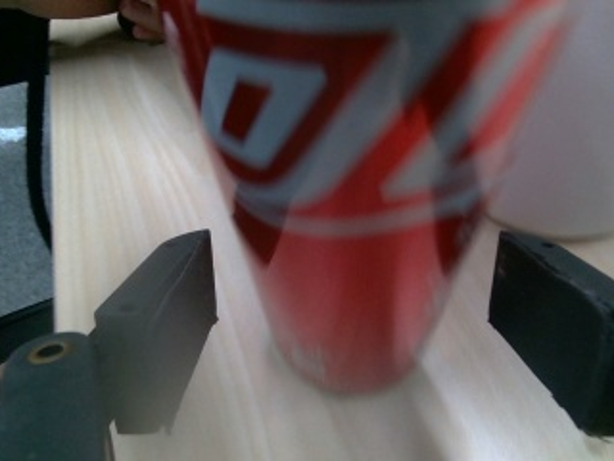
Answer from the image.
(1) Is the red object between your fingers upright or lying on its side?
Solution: It is standing upright.
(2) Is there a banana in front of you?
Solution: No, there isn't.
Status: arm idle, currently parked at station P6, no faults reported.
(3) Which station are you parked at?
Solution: I'm parked at station P6.
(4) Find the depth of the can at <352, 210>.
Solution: 8.2 cm
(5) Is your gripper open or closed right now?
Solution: It's open.
